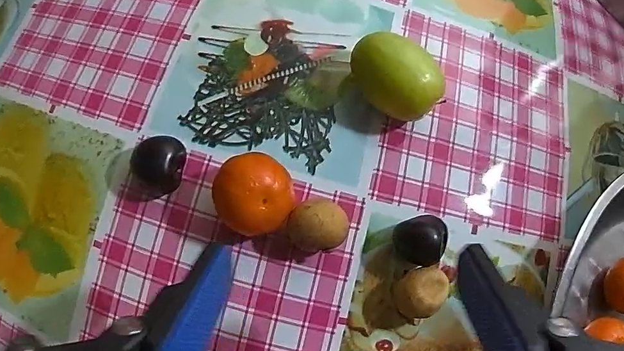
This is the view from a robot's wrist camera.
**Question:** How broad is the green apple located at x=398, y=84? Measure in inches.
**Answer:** 1.9 in

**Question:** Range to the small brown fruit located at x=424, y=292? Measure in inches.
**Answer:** 6.3 in

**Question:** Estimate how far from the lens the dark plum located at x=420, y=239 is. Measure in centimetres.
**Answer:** 16.9 cm

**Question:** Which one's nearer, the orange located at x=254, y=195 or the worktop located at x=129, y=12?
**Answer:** the orange

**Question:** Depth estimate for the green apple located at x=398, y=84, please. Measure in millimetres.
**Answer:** 181 mm

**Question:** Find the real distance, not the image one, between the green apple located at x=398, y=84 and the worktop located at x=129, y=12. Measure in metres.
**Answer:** 0.165 m

